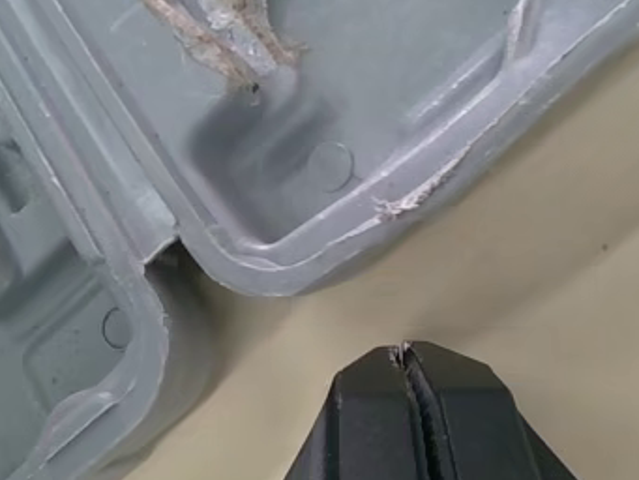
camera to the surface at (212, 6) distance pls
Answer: 0.131 meters
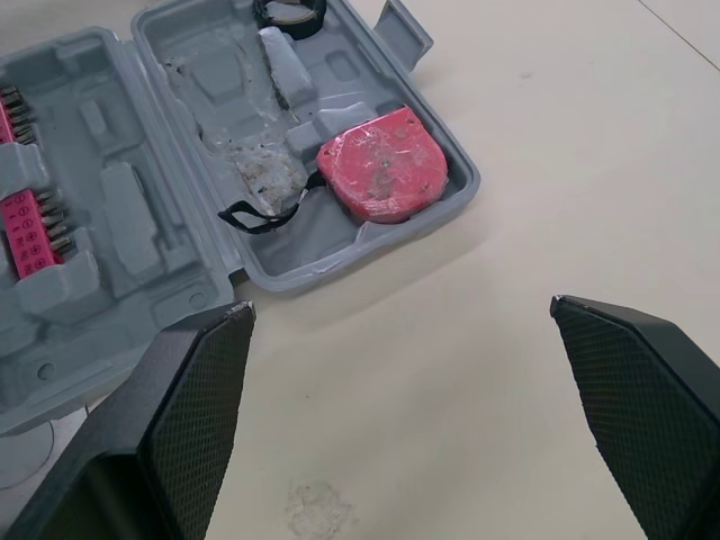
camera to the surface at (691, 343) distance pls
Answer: 0.069 meters
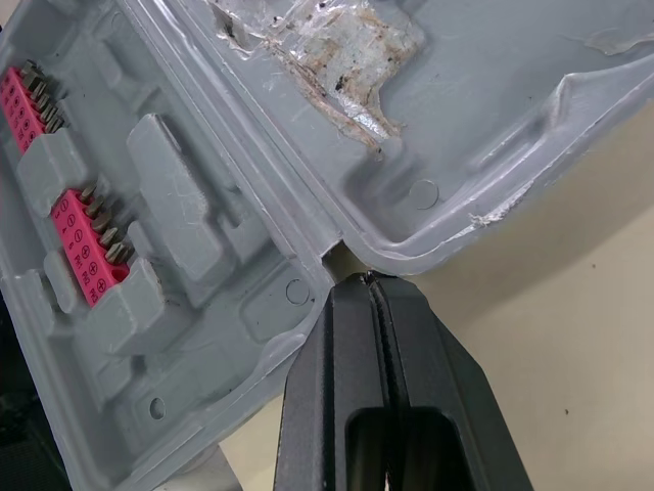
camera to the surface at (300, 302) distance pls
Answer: 0.120 meters
